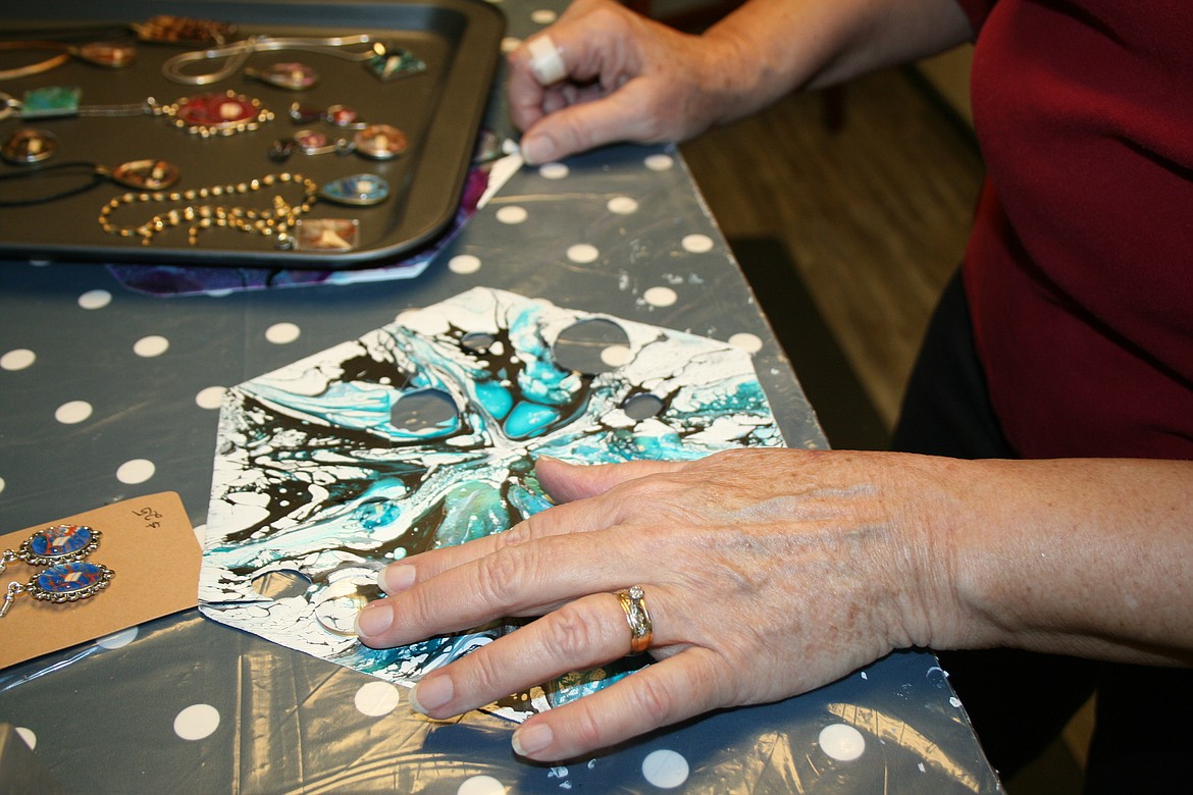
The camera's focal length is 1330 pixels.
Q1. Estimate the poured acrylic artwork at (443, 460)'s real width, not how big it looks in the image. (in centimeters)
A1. 18.9 centimeters

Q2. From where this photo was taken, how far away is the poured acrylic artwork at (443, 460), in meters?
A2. 0.438 meters

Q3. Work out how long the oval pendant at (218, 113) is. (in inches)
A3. 1.8 inches

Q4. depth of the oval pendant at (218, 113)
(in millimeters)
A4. 551 millimeters

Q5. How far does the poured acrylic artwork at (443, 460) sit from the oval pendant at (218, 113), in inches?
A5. 8.1 inches

